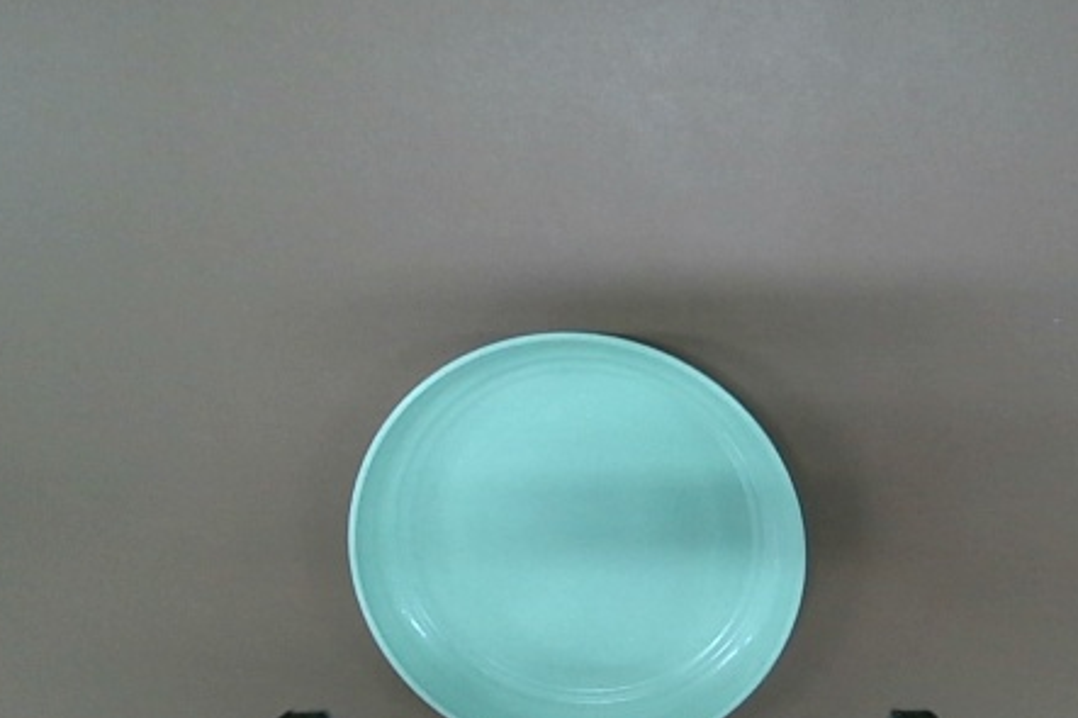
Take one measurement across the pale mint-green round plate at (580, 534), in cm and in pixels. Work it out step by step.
True span: about 19.7 cm
Edges: (351, 547), (804, 547)
Span in pixels = 804 - 351 = 453 px
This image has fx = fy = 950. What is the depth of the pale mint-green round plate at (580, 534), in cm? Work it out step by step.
Depth = focal length * true span / span in pixels = 950 * 19.7 / 453 = 41.3 cm
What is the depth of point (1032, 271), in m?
0.397
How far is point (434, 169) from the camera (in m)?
0.400
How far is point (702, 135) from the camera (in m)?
0.392
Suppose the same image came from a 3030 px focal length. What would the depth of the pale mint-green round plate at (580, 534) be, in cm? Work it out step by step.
Depth = focal length * true span / span in pixels = 3030 * 19.7 / 453 = 131.8 cm
